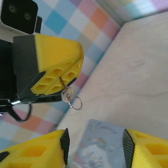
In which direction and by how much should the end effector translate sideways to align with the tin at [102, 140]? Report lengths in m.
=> 0.019 right
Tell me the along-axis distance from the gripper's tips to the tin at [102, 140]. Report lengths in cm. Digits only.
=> 17.6
